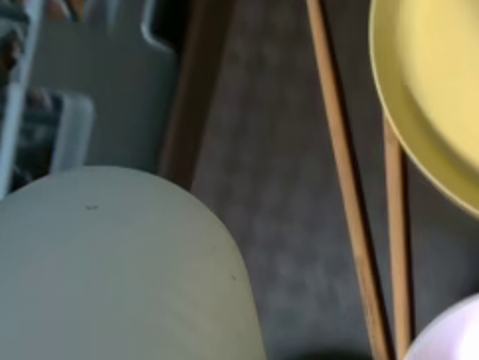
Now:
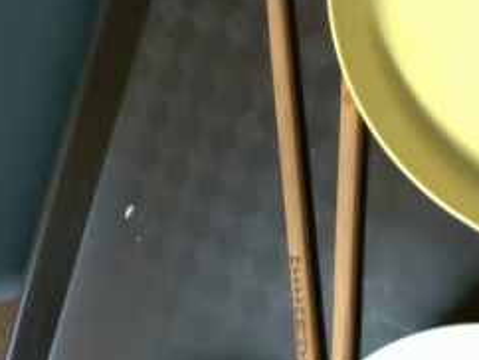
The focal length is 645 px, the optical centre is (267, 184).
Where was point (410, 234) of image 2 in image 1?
[446, 234]
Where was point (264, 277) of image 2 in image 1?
[334, 278]
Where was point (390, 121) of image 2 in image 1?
[427, 154]
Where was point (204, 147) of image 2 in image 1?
[275, 183]
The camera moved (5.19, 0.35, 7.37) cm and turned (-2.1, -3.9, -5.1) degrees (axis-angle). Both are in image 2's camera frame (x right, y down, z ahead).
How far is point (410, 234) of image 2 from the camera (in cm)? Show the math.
Same point in image 1: (446, 234)
Lens distortion: small
Without the rotation = (446, 234) rotated by (2.1, 3.9, 5.1) degrees = (489, 229)
Parallax in x = 489 - 410 = 79 px
Pixels from centre = 489 - 267 = 222 px
Depth = (focal length * move right - pixels from centre * move ahead) / parallax = (645 * 5.19 - 222 * 7.37) / 79 = (3347.55 - 1636.14) / 79 = 1711.41 / 79 = 21.7 cm
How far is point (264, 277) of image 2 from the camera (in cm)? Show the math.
Same point in image 1: (334, 278)
Lens distortion: small
Without the rotation = (334, 278) rotated by (2.1, 3.9, 5.1) degrees = (371, 262)
Parallax in x = 371 - 264 = 107 px
Pixels from centre = 371 - 267 = 104 px
Depth = (focal length * move right - pixels from centre * move ahead) / parallax = (645 * 5.19 - 104 * 7.37) / 107 = (3347.55 - 766.48) / 107 = 2581.07 / 107 = 24.1 cm
